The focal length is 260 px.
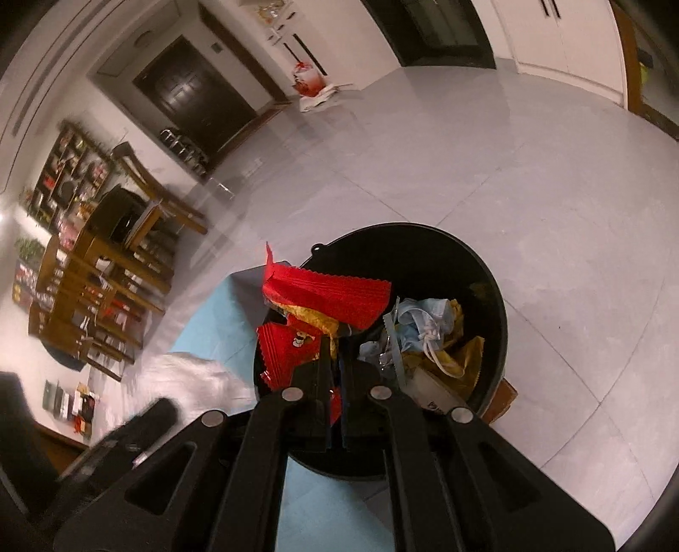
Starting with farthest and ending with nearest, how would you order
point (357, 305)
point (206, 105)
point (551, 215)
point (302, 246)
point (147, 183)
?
point (206, 105)
point (147, 183)
point (302, 246)
point (551, 215)
point (357, 305)

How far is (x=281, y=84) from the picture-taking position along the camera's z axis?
8.389ft

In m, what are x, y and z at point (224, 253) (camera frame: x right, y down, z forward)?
(-0.575, -0.114, 1.256)

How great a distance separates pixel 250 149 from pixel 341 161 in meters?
1.572

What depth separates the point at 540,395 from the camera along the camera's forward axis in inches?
12.38

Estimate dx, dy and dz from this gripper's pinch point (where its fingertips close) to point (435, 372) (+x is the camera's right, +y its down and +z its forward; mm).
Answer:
(95, 58, 101)

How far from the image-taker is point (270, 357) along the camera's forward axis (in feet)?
0.421

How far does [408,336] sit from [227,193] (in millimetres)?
1918

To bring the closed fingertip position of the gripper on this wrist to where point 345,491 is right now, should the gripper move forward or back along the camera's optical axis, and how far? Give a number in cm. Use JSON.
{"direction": "forward", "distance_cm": 3.4}

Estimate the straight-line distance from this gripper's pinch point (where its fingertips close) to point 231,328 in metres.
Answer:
0.267

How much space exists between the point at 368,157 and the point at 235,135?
3.342 m

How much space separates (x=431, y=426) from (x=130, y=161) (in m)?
1.883

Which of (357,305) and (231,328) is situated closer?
(357,305)

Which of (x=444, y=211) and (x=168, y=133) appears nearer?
(x=444, y=211)

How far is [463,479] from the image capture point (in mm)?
45

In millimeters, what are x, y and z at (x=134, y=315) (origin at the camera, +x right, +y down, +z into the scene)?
(-1621, 319, 1622)

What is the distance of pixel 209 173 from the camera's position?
278.4 cm

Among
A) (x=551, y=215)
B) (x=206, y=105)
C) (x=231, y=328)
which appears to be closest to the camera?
(x=231, y=328)

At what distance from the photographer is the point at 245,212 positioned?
136.6cm

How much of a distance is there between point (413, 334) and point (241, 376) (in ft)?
0.676

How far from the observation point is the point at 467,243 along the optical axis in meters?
0.565

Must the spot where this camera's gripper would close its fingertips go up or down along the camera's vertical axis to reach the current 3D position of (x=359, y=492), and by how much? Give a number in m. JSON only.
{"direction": "down", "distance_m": 0.144}

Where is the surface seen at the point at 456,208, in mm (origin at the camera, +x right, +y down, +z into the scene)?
(322, -180, 633)

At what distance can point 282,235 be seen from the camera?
1023 millimetres

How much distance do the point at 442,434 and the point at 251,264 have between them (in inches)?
41.58

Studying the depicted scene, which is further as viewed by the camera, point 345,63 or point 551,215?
point 345,63

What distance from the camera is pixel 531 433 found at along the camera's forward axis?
288mm
